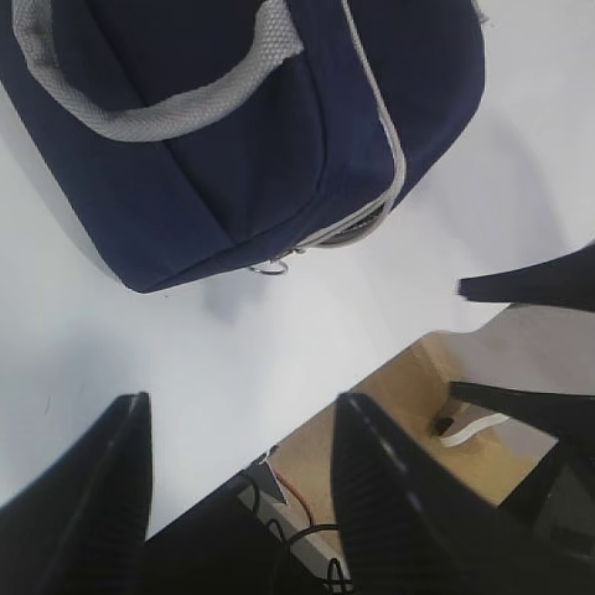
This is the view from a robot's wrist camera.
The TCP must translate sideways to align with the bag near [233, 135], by 3 millimetres left.
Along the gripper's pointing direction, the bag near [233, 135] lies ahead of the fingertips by 126 millimetres.
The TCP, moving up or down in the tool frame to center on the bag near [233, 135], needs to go 41 millimetres up.
